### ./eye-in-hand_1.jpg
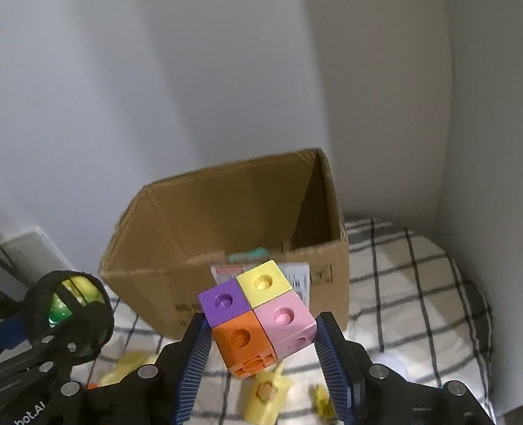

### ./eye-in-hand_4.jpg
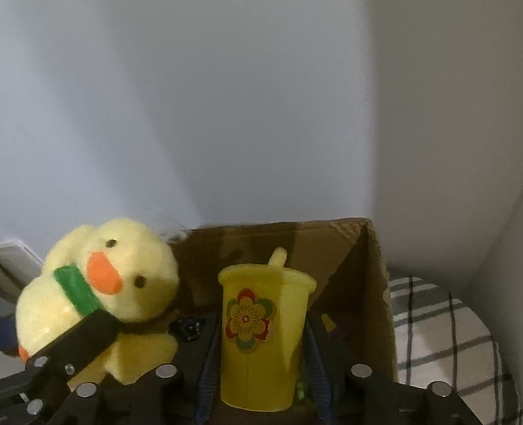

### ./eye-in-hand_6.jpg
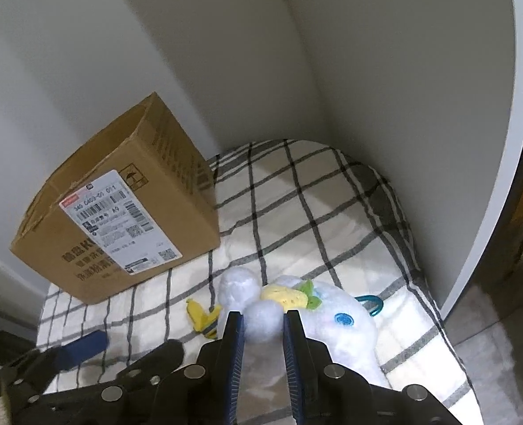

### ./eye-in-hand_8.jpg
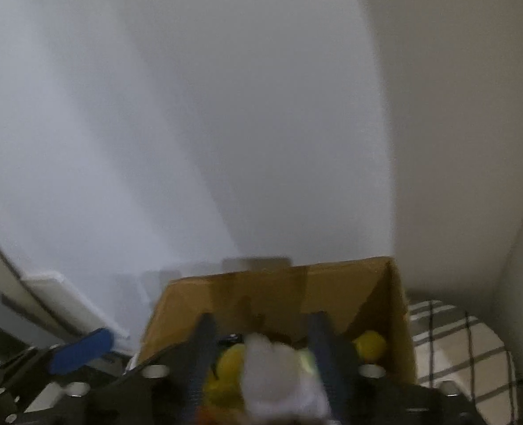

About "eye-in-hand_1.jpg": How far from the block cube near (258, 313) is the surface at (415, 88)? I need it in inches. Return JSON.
{"estimate_in": 13.1}
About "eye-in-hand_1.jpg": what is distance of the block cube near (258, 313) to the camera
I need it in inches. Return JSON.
{"estimate_in": 4.2}
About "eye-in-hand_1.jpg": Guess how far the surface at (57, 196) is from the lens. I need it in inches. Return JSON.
{"estimate_in": 17.8}
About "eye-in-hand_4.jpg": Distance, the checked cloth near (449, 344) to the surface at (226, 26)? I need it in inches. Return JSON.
{"estimate_in": 13.0}
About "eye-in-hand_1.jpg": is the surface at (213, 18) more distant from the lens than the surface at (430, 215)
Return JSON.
{"estimate": false}
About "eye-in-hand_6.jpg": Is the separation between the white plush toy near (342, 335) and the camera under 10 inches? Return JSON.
{"estimate": true}
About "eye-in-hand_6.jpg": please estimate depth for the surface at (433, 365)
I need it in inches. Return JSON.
{"estimate_in": 5.2}
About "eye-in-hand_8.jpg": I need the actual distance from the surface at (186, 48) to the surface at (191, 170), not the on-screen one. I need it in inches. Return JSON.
{"estimate_in": 4.8}
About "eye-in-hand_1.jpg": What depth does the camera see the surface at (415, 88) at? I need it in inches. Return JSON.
{"estimate_in": 11.0}
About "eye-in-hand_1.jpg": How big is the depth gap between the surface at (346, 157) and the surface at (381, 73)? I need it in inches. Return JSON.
{"estimate_in": 3.2}
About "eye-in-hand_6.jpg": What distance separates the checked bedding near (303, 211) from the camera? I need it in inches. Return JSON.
{"estimate_in": 10.7}
